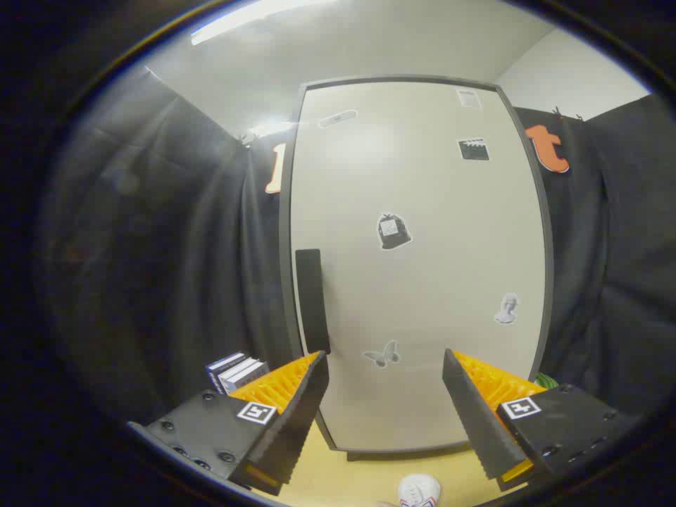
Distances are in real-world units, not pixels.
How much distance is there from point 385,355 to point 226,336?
2.731ft

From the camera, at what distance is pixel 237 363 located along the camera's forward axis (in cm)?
55.6

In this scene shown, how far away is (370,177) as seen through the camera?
279 millimetres

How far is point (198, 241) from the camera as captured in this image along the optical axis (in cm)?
78.5

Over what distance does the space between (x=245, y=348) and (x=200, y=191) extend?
789mm

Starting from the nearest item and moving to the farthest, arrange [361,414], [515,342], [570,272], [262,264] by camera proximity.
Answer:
[515,342] → [361,414] → [570,272] → [262,264]

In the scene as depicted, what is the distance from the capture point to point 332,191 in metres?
0.291

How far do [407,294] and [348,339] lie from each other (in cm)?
10.0

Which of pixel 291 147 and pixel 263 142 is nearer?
pixel 291 147

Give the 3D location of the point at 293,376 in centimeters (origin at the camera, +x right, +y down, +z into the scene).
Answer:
(-2.9, 7.9, 11.3)

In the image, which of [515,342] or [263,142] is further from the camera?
[263,142]

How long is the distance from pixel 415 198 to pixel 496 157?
13.4 cm

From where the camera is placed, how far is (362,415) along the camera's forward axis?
0.901 ft

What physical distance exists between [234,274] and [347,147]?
871 millimetres

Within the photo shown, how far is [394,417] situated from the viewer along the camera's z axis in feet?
0.863

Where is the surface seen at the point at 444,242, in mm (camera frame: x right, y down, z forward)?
(124, -16, 250)

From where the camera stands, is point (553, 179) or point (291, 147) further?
point (553, 179)

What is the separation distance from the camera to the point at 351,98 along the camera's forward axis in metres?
0.298

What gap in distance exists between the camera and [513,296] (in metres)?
0.217

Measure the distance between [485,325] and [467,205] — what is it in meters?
0.176

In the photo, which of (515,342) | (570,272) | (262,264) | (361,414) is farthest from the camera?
(262,264)

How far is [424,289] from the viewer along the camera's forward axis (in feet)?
0.840

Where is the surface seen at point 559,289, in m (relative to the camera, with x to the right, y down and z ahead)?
(0.746, 0.139, 0.509)
